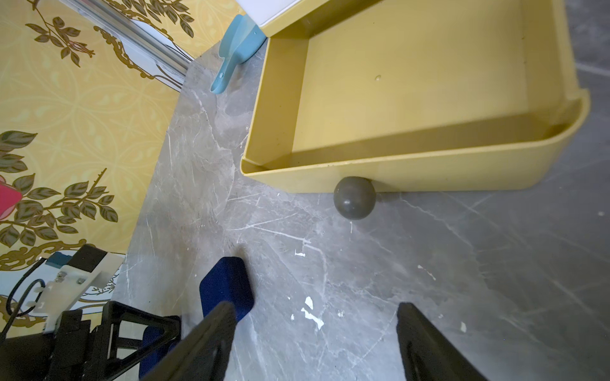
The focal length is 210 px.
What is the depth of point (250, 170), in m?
0.20
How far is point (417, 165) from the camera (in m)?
0.11
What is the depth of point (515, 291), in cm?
11.3
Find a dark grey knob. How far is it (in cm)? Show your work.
Pixel: (354, 197)
Opposite edges: (333, 198), (375, 198)
Size in pixels = 375 − 333 = 42 px
Actual size ≈ 2.7 cm
Distance from the camera = focal length × actual size ÷ size in pixels = 210 × 2.7 ÷ 42 = 13.5 cm
